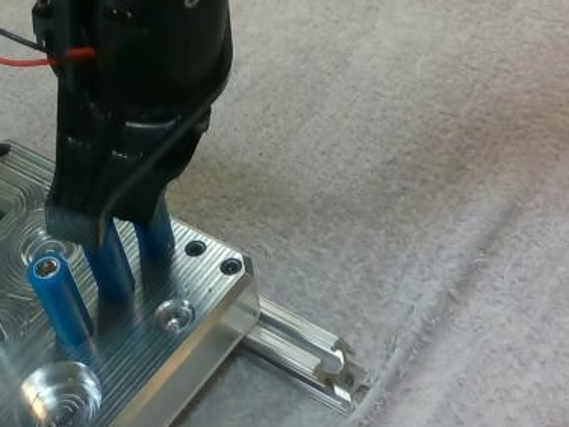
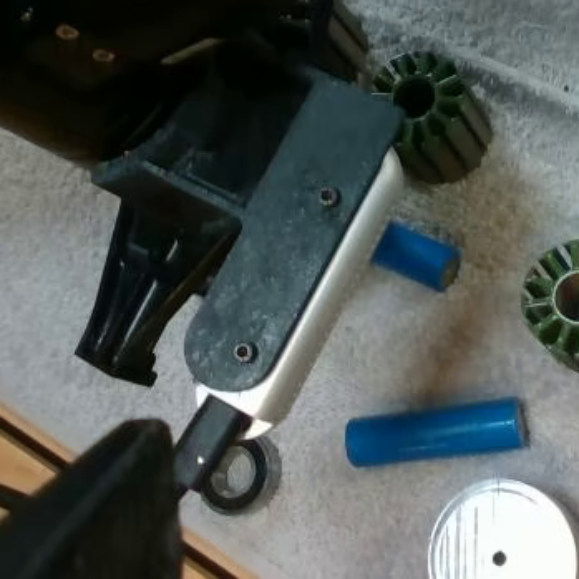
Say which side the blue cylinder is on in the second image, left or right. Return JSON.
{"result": "right"}
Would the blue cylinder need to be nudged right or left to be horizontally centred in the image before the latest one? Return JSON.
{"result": "right"}
